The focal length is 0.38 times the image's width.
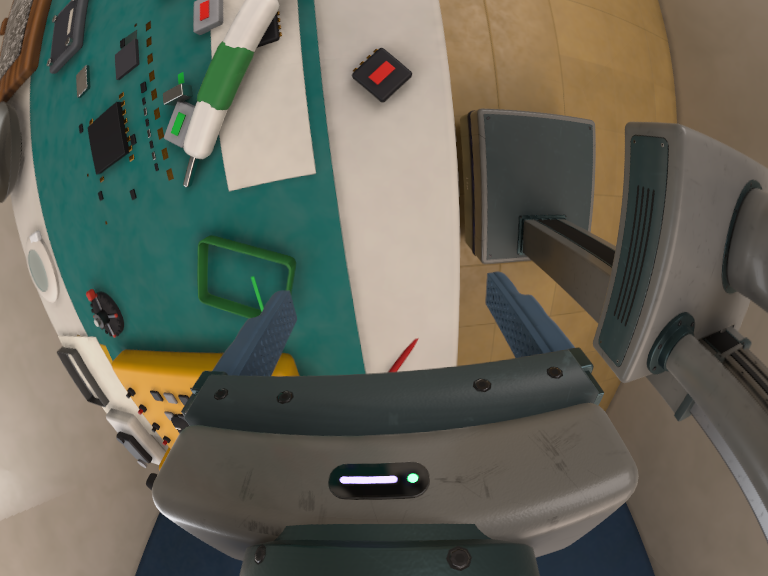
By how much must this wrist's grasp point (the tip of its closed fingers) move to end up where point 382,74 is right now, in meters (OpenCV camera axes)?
(-0.004, -0.236, 0.097)

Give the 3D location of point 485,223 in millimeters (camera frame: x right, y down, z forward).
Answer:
(311, -198, 853)

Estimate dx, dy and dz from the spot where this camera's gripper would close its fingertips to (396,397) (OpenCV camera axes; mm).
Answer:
(0, 21, -96)

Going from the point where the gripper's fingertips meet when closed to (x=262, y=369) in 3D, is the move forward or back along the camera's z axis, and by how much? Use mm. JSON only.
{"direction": "back", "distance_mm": 47}

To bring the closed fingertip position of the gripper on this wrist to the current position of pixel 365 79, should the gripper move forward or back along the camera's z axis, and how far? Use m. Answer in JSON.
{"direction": "forward", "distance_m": 0.102}

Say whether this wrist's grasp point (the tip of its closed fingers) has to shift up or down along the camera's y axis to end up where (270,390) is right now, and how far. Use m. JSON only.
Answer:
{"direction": "down", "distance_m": 0.023}

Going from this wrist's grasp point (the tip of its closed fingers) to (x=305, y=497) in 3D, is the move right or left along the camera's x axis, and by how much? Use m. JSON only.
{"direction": "left", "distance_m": 0.017}

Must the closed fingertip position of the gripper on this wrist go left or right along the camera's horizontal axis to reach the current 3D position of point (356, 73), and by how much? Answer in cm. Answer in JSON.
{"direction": "left", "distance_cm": 3.3}

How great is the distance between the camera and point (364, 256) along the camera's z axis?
0.376 meters

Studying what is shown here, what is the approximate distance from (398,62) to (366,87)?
4.7cm

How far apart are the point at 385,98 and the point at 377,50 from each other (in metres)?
0.060

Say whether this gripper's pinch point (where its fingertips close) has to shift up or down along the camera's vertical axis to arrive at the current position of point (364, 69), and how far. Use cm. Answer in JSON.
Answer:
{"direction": "up", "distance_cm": 24.4}

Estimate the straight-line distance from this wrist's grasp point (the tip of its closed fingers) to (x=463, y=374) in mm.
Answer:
95

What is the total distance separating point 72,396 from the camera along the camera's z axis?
3.300 feet

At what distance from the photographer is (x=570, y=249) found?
584mm

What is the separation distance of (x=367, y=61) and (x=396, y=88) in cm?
4.6

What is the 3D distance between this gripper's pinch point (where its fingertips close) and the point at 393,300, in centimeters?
24.1

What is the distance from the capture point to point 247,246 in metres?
0.358

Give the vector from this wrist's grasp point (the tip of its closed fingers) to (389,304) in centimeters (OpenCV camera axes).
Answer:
(0.5, 1.8, 24.4)

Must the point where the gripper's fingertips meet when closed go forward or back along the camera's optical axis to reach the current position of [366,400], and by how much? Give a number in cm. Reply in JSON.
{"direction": "back", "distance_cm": 9.6}
